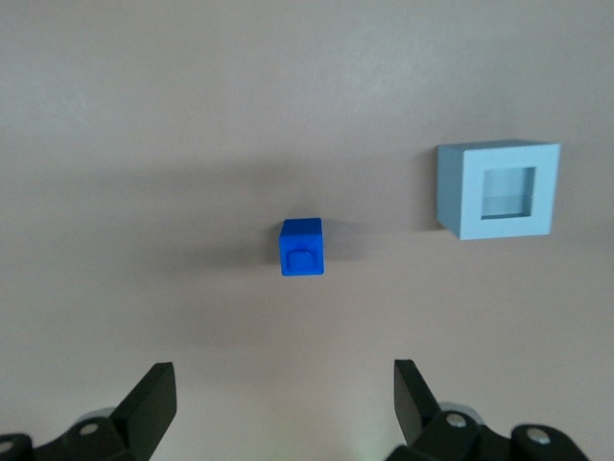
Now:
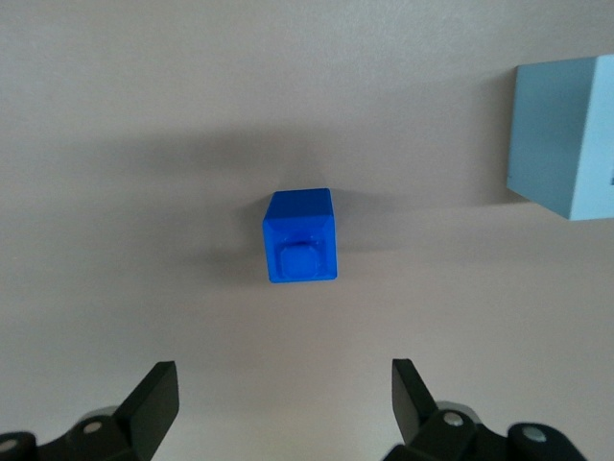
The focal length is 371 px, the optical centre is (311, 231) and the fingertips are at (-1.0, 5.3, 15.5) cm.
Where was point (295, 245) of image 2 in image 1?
[298, 251]
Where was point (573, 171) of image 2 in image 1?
[459, 210]
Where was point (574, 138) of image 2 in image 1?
[459, 192]
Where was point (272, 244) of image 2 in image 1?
[284, 250]
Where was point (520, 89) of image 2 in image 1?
[439, 160]
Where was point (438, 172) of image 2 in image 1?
[392, 209]
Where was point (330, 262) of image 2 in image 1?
[319, 263]
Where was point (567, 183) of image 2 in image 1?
[458, 218]
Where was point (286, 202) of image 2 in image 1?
[293, 225]
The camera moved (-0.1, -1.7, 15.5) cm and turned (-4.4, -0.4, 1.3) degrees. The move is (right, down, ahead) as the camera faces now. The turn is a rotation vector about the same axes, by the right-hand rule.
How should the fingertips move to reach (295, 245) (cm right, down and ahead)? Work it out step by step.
Same point in image 1: (298, 251)
Lens distortion: small
Without the rotation = (298, 251) rotated by (4.4, 0.4, -1.3) degrees = (301, 223)
Disparity in y = 223 - 245 = -22 px
Pixels from centre = 223 - 231 = -8 px
Depth = (focal length · move down - pixels from centre · move ahead) / disparity = (371 · (-1.7) - (-8) · 15.5) / (-22) = (-630.7 - (-124)) / (-22) = -506.7 / (-22) = 23.0 cm
Right of the camera = (x - centre x) · depth / focal length = (295 - 311) · 23.0 / 371 = -1.0 cm
Down from the camera = (y - centre y) · depth / focal length = (245 - 231) · 23.0 / 371 = 0.9 cm
Offset = (right, down, depth) - fingertips = (-1.0, 0.9, 23.0) - (-1.0, 5.3, 15.5) = (0.0, -4.4, 7.5) cm
Is that point where the fingertips would close? no
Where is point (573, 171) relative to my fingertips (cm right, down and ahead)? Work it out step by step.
Same point in image 1: (459, 210)
Lens distortion: small
Without the rotation = (459, 210) rotated by (4.4, 0.4, -1.3) degrees = (462, 178)
Disparity in x = 462 - 573 = -111 px
Pixels from centre = 462 - 311 = 151 px
Depth = (focal length · move right - pixels from centre · move ahead) / disparity = (371 · (-0.1) - 151 · 15.5) / (-111) = (-37.1 - 2340.5) / (-111) = -2377.6 / (-111) = 21.4 cm
Right of the camera ≈ 15.3 cm
Down from the camera ≈ -3.5 cm
Offset = (right, down, depth) - fingertips = (15.3, -3.5, 21.4) - (-1.0, 5.3, 15.5) = (16.3, -8.8, 5.9) cm
Is that point where the fingertips would close? no
